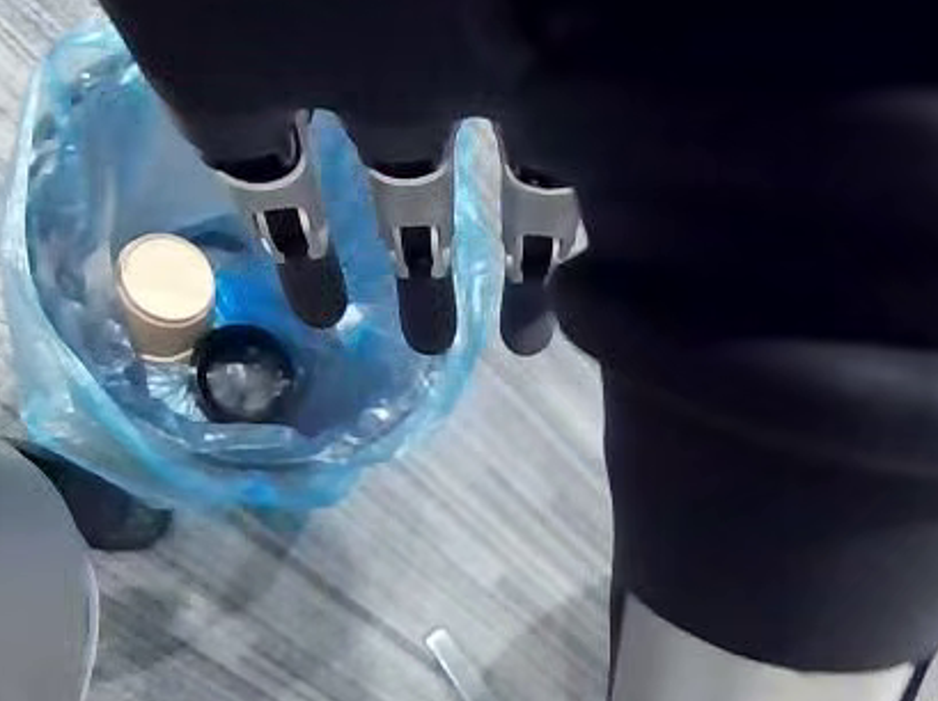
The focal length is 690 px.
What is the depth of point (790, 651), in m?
0.071
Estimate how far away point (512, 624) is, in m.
0.698
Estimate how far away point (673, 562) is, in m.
0.074
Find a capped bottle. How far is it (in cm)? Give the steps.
Location: (170, 289)
Edge pixels: (163, 234), (163, 360)
Size in the image = 360 - 234 = 126 px
True size ≈ 8.6 cm
Depth = focal length * true size / size in the image = 690 * 8.6 / 126 = 47.1 cm
